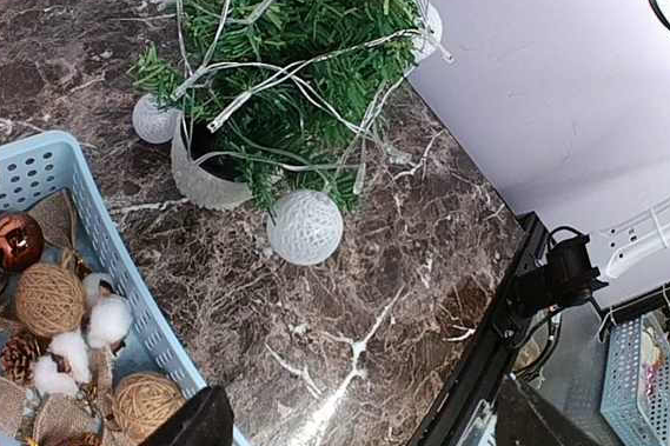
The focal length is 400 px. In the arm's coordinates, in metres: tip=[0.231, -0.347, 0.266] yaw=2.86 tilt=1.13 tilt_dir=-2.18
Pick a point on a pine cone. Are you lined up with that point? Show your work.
Pine cone: at (20, 351)
Going straight down, the gripper lands at: (180, 416)
Offset right in the picture ≈ -0.129 m
Offset up in the picture ≈ 0.016 m
Picture right, in the arm's axes = (cos(yaw), sin(yaw)) = (cos(2.86), sin(2.86)) = (-0.961, 0.278)
Picture up, in the arm's axes = (-sin(yaw), cos(yaw)) = (-0.278, -0.961)
Move = offset right × picture right + offset up × picture up = -0.129 × (-0.961, 0.278) + 0.016 × (-0.278, -0.961) = (0.120, -0.051) m
New position = tip + move = (0.231, -0.347) + (0.120, -0.051) = (0.351, -0.398) m
Length of the move = √(0.120² + (-0.051)²) = 0.130 m
Lined up (within 0.02 m)? 0.130 ≥ 0.02, so no
